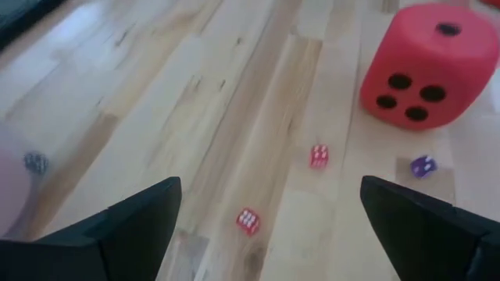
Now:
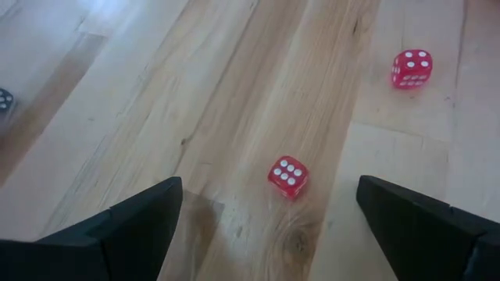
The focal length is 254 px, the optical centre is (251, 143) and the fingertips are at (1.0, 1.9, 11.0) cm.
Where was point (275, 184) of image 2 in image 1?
[240, 226]
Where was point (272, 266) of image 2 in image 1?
[238, 276]
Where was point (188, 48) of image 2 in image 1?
[183, 130]
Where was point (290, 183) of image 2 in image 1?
[248, 225]
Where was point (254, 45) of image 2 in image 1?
[228, 132]
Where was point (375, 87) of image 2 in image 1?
[299, 166]
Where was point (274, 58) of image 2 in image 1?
[240, 142]
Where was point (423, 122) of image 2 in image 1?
[324, 189]
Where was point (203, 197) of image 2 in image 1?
[195, 235]
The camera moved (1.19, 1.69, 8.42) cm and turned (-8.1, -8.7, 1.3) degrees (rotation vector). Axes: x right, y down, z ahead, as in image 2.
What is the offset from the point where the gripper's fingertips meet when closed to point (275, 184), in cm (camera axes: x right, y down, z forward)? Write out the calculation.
Match in image 1: (240, 226)
Lens distortion: small
Corrected for the turn = (240, 226) rotated by (8.1, 8.7, -1.3) degrees = (280, 188)
Disparity in x = 280 − 275 = 5 px, too small to triangulate
Depth ≈ 10.8 cm
Right of the camera = (x − centre x) × depth / focal length = (275 − 251) × 10.8 / 254 = 1.0 cm
Down from the camera = (y − centre y) × depth / focal length = (184 − 143) × 10.8 / 254 = 1.7 cm
Offset = (right, down, depth) − fingertips = (1.0, 1.7, 10.8) − (1.0, 1.9, 11.0) = (0.0, -0.2, -0.2) cm
Between the fingers? yes
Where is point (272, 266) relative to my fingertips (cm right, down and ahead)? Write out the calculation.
Match in image 1: (238, 276)
Lens distortion: small
Corrected for the turn = (238, 276) rotated by (8.1, 8.7, -1.3) degrees = (279, 233)
Disparity in y = 233 − 266 = -33 px
Pixels from centre = 233 − 143 = 90 px
Depth = (focal length × move down − pixels from centre × move ahead) / disparity = (254 × 1.69 − 90 × 8.42) / (-33) = (429.26 − 757.8) / (-33) = -328.54 / (-33) = 10.0 cm
Right of the camera = (x − centre x) × depth / focal length = (272 − 251) × 10.0 / 254 = 0.8 cm
Down from the camera = (y − centre y) × depth / focal length = (266 − 143) × 10.0 / 254 = 4.8 cm
Offset = (right, down, depth) − fingertips = (0.8, 4.8, 10.0) − (1.0, 1.9, 11.0) = (-0.2, 2.9, -1.0) cm
Between the fingers? no
